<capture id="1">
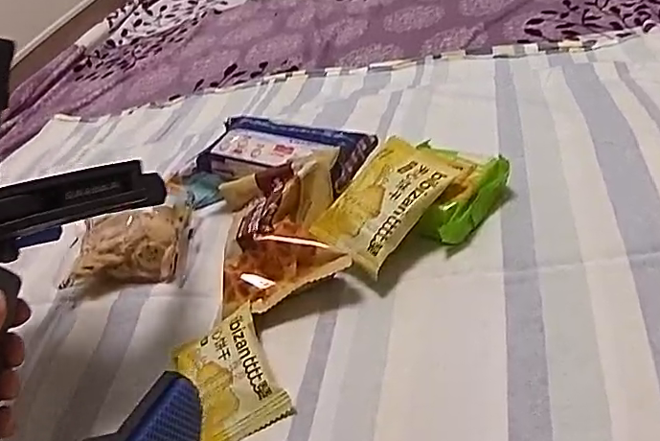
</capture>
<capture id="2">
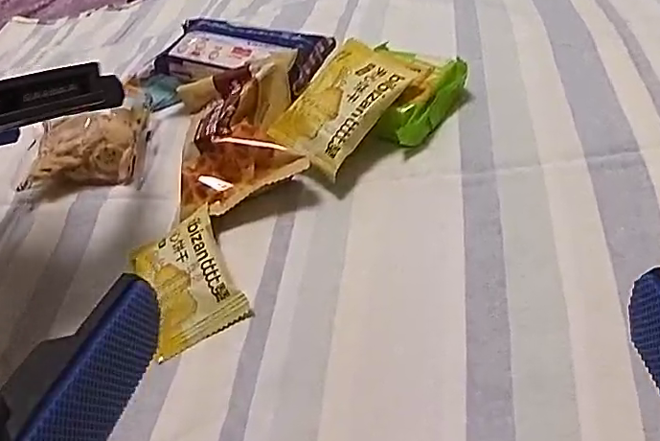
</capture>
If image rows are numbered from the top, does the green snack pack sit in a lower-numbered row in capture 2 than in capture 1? yes
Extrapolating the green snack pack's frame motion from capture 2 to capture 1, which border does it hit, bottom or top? bottom
